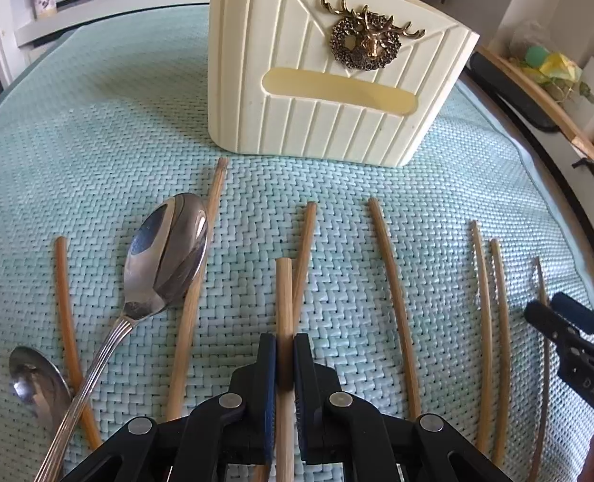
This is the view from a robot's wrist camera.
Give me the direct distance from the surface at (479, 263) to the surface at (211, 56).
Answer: Approx. 22.0 centimetres
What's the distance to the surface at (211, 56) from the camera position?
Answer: Approx. 14.1 centimetres
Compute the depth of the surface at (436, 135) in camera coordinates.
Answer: Approx. 27.4 centimetres
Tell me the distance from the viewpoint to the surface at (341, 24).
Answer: Approx. 11.8 centimetres
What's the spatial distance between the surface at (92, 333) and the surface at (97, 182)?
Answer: Approx. 10.5 centimetres
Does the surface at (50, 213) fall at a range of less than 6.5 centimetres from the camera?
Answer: No
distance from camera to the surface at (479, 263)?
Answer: Approx. 18.2 centimetres
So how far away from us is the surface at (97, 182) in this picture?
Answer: Approx. 16.3 centimetres
